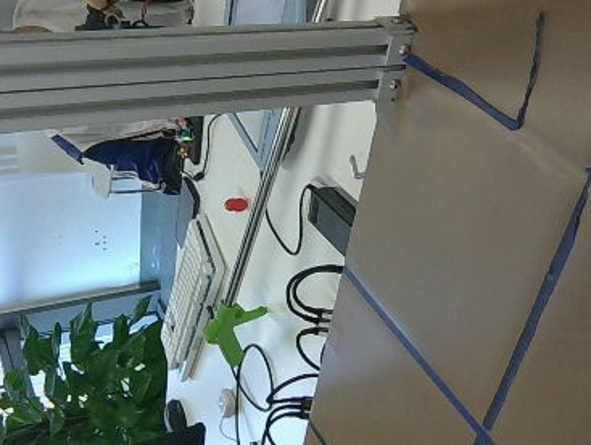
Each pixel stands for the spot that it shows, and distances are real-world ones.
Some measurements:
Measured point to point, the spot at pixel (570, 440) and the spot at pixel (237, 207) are 72.0 centimetres apart.
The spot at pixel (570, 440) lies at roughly 53.6 centimetres from the camera.
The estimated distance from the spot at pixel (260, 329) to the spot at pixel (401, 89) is 64.0 centimetres.
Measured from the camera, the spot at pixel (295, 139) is 100.4 centimetres away.
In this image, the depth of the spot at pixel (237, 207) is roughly 117.1 centimetres.
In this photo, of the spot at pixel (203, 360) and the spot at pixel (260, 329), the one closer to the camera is the spot at pixel (260, 329).
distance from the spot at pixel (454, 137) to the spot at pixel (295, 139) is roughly 42.4 centimetres
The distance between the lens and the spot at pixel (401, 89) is 64.9 centimetres.
